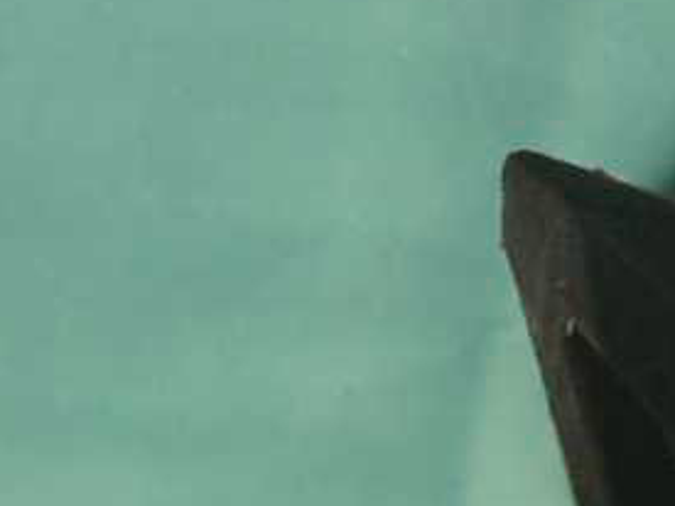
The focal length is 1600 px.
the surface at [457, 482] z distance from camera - 42.8 cm
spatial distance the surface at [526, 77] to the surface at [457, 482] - 11.4 cm
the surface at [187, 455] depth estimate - 42.3 cm
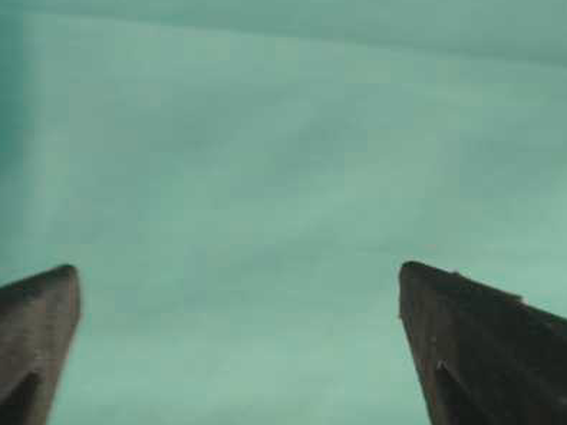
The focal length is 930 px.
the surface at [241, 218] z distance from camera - 38.6 cm
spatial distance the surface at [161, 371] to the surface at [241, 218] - 8.3 cm
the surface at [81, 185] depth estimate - 37.3 cm
